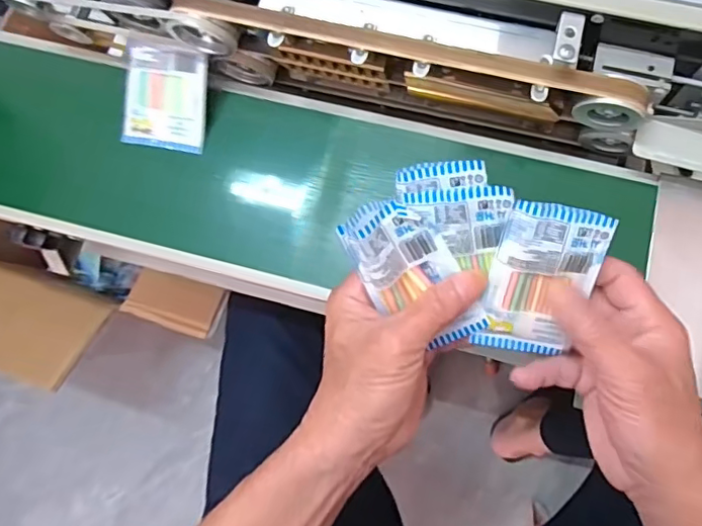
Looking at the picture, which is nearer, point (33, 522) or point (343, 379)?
point (343, 379)

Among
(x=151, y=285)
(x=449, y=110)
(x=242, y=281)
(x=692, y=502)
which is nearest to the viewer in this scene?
(x=692, y=502)

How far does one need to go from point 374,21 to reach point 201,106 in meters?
0.16

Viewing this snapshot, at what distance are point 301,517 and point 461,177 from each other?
8.21 inches

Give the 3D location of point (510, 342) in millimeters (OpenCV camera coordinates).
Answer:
(104, 49, 366)

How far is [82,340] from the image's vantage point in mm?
879

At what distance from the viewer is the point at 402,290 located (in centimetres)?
35.7

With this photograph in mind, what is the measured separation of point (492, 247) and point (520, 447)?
2.221 ft

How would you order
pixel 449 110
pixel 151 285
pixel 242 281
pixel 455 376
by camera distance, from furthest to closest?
pixel 455 376 → pixel 151 285 → pixel 242 281 → pixel 449 110

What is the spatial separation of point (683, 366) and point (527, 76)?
19.9 cm

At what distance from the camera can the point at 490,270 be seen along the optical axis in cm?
34.7

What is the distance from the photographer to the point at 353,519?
0.55 metres

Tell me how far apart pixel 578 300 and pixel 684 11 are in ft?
0.64

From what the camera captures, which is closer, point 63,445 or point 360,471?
point 360,471

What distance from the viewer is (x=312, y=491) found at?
1.148ft

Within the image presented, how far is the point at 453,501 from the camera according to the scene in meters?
1.03

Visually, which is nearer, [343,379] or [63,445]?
[343,379]

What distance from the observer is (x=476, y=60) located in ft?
1.17

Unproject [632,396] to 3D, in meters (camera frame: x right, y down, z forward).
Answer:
(0.152, 0.070, 0.301)

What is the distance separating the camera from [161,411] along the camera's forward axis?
3.639 feet

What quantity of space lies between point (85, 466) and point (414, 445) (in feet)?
1.84

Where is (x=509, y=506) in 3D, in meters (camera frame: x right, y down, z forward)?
(0.274, 0.396, 1.006)

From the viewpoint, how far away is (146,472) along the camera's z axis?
1.11 meters
